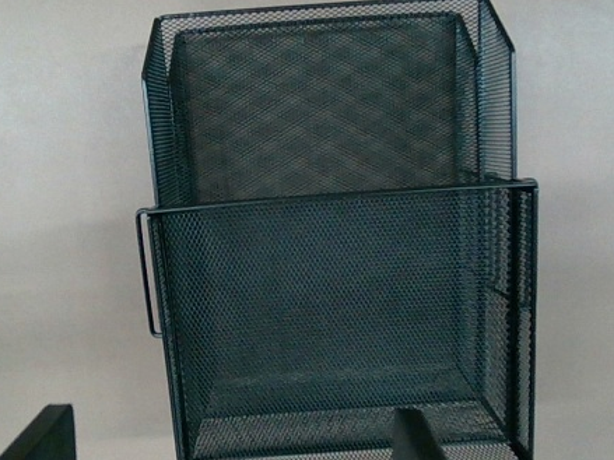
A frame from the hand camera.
Prompt: What do the fingertips have to move, sideways, up/down and forward/back, to reach the basket at (327, 238)?
Response: Right: 0.062 m, up: 0.009 m, forward: 0.333 m.

